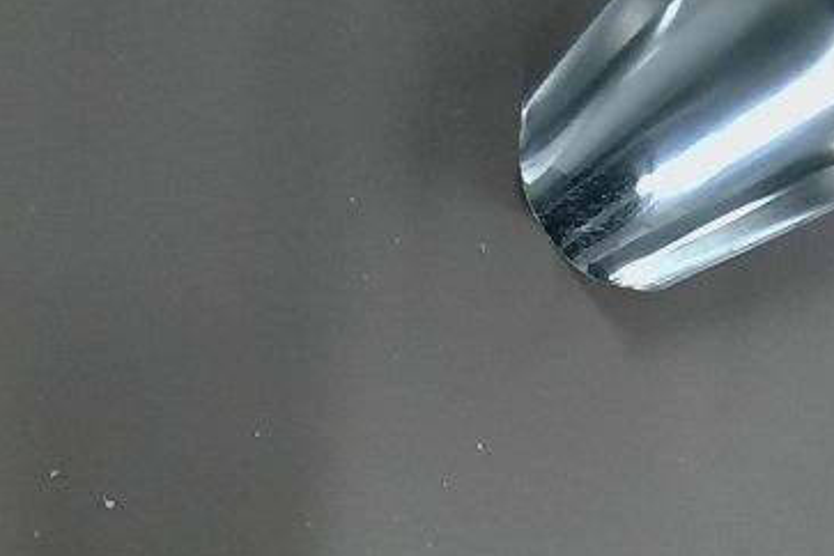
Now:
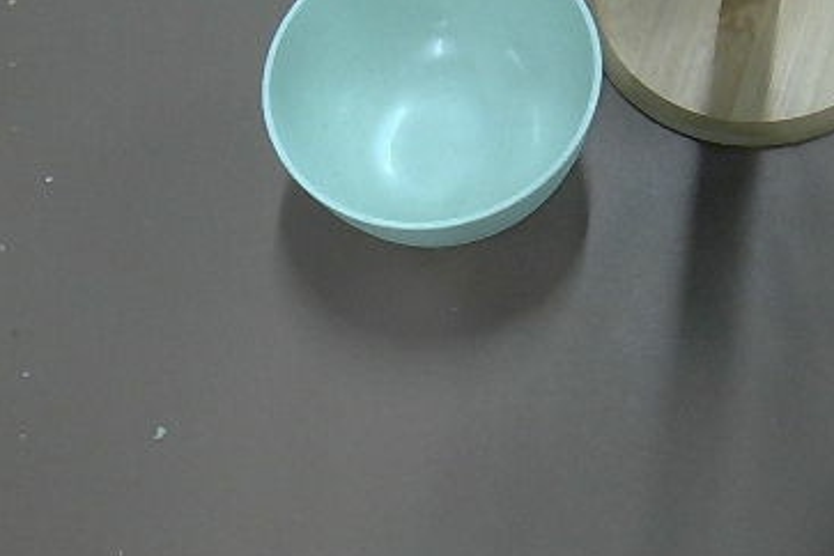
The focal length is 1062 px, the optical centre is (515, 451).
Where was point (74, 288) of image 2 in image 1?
out of view
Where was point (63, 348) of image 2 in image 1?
out of view
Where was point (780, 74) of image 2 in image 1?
out of view
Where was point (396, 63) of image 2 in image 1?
out of view
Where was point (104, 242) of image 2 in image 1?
out of view
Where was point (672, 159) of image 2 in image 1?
out of view
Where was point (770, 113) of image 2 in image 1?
out of view
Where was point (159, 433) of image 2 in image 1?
out of view
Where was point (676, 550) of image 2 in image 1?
[295, 33]
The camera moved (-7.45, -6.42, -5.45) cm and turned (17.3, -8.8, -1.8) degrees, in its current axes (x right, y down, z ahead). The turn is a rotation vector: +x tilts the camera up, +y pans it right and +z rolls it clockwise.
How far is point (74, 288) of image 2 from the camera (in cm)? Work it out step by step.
Match in image 1: out of view, so can't triangulate
Depth by eye ≈ 46.9 cm
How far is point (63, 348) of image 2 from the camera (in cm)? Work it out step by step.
Match in image 1: out of view, so can't triangulate
Depth by eye ≈ 46.3 cm
